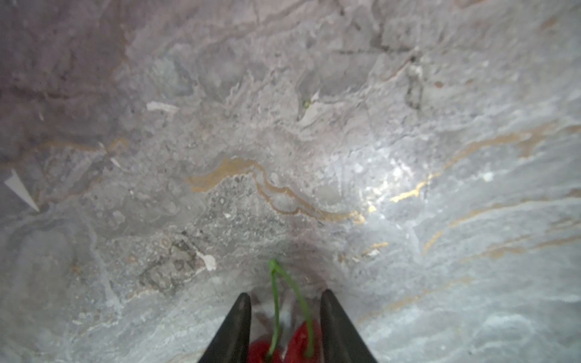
Q1. What's the straight distance from the surface at (300, 348) over to the surface at (447, 204) in inches?
A1. approx 3.5 inches

Q2. What's the distance from my viewpoint to the surface at (495, 105) in inches?
A2. 2.7 inches from the camera.

Q3. depth from camera for the surface at (447, 204)
Give it in inches.
A3. Roughly 3.1 inches.

Q4. How far away from the viewer does the surface at (401, 89) sit in inches?
A4. 2.8 inches or so.

Q5. Looking at this photo, what's the depth of the surface at (377, 95) in inches?
A5. 2.8 inches.

Q6. If I'm looking through this camera, how far away is the surface at (427, 352) in inches?
A6. The surface at (427, 352) sits about 3.9 inches away.

